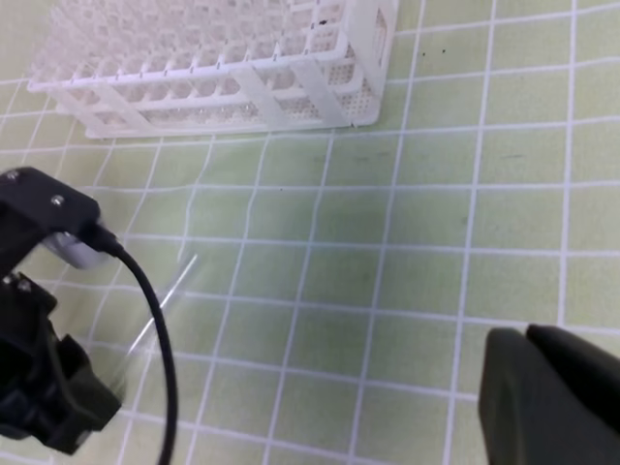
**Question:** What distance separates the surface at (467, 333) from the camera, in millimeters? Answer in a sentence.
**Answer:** The estimated depth of the surface at (467, 333) from the camera is 309 millimeters.

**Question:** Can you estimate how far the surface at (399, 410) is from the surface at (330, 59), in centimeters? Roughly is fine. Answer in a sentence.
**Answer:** A straight line from the surface at (330, 59) to the surface at (399, 410) would be 20 centimeters long.

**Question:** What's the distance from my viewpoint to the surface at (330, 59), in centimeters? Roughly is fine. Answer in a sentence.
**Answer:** The surface at (330, 59) has a depth from the camera of 34 centimeters.

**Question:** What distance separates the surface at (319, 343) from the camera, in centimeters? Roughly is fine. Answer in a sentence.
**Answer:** Looking through the camera, the surface at (319, 343) is about 34 centimeters away.

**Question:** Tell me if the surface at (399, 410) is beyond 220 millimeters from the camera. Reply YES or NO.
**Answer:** YES.

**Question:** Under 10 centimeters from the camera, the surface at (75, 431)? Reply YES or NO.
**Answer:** NO.

